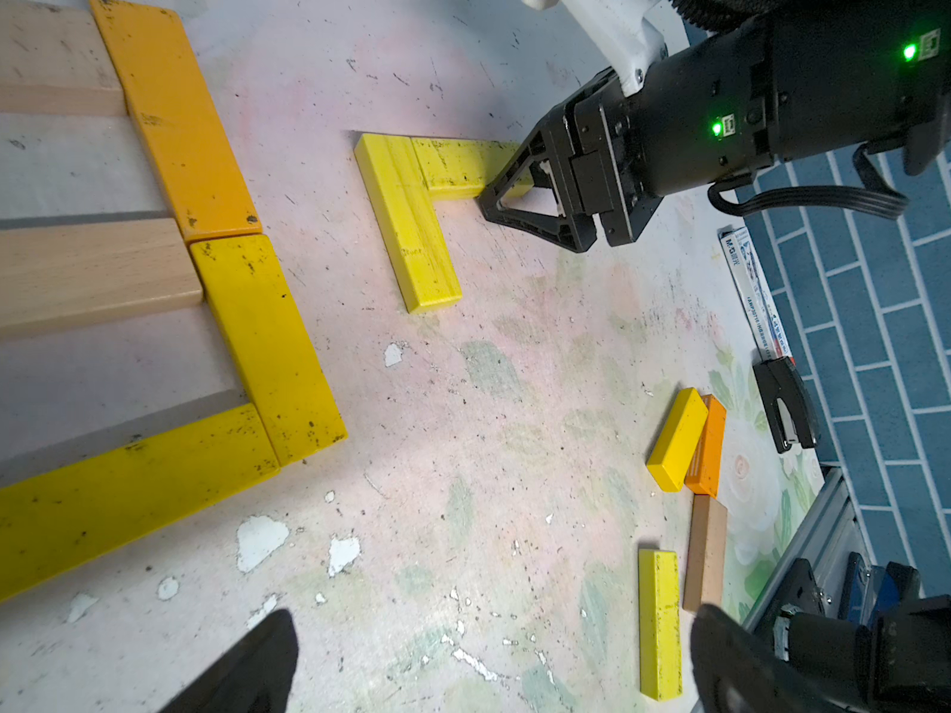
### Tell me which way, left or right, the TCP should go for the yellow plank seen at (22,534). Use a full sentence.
Compared with the jaws, the yellow plank seen at (22,534) is off to the left.

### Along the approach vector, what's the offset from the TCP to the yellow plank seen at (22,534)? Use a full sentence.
In the pointing direction, the distance still to close between the jaws and the yellow plank seen at (22,534) is 2.7 cm.

